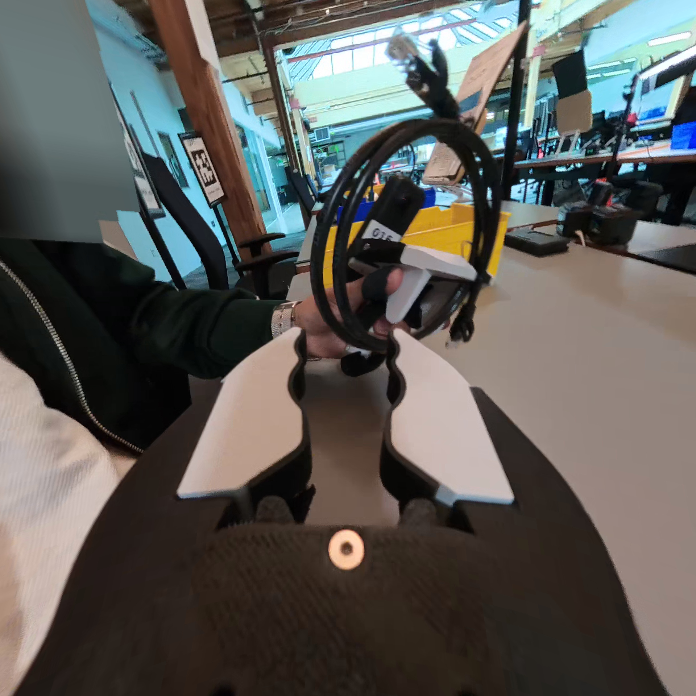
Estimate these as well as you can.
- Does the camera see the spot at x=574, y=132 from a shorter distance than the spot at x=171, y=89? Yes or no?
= Yes.
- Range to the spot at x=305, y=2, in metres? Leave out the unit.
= 4.18
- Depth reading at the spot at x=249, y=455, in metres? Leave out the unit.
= 0.07
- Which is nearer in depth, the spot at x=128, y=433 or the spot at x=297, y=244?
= spot at x=128, y=433
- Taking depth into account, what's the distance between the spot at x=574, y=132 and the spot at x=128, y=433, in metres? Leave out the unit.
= 3.05
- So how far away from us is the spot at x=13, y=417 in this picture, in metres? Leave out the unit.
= 0.20
